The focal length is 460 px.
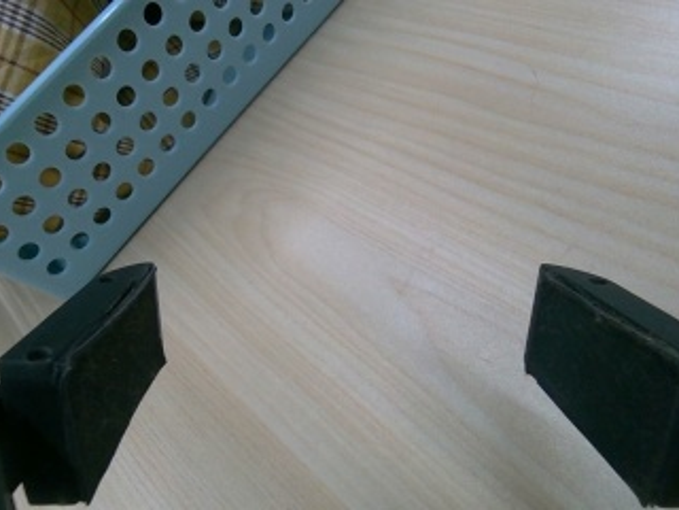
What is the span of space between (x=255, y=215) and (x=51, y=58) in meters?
0.099

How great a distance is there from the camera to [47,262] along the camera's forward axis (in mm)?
189

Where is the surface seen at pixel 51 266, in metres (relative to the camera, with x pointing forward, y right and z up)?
(0.197, -0.130, -0.005)

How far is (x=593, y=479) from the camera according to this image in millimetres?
133

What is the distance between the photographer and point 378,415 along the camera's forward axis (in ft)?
0.506

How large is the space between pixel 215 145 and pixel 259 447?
0.487 ft

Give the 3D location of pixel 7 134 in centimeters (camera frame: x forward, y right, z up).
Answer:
(15.3, -11.8, 4.3)

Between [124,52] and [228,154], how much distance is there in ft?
0.224

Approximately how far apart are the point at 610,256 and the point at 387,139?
9.6cm

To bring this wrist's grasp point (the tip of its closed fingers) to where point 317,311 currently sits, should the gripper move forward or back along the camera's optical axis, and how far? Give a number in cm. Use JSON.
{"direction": "forward", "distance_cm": 6.4}

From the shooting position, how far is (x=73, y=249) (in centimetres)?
19.6

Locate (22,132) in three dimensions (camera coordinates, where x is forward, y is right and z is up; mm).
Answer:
(156, -115, 44)

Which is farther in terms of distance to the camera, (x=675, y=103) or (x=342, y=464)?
(x=675, y=103)

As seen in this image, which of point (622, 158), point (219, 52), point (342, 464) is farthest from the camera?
point (219, 52)

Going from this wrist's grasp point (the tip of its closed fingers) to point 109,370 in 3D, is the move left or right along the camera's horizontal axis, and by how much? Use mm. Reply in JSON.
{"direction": "left", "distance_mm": 36}

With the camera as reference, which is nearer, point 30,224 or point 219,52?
point 30,224

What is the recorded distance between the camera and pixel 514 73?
0.201 meters

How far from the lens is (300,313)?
0.585ft

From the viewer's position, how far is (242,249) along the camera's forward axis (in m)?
0.199

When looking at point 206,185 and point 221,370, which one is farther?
point 206,185

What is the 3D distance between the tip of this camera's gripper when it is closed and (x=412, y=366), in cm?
6.0

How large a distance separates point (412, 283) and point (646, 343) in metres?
0.102

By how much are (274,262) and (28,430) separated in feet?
0.441

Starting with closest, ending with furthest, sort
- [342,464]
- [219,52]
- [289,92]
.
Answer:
[342,464]
[219,52]
[289,92]

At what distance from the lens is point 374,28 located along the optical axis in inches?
9.37

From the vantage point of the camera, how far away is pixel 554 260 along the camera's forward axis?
16.2 cm

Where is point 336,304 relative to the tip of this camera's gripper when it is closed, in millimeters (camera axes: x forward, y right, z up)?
(64, -1, -10)
